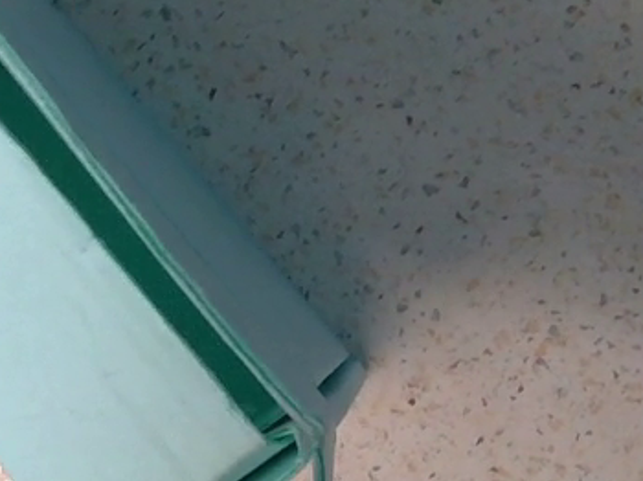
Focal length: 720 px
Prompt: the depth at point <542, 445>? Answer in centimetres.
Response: 19.9 cm

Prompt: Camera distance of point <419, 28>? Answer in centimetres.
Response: 21.2 cm

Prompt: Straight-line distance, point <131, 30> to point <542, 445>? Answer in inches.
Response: 6.9 in

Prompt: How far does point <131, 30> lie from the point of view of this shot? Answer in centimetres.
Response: 22.6 cm

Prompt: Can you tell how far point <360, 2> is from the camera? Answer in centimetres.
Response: 21.5 cm

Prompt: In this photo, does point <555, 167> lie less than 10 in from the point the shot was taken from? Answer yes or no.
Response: Yes

